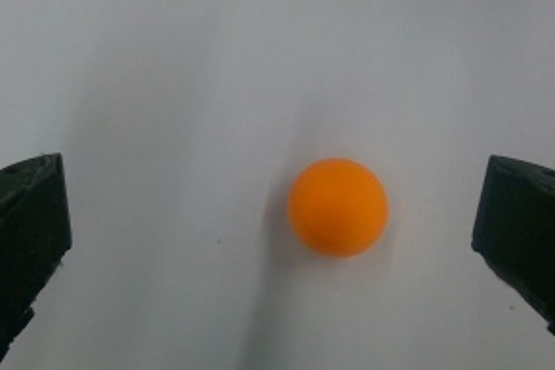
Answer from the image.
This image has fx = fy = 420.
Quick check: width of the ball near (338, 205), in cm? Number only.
4
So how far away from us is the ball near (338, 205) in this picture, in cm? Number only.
16
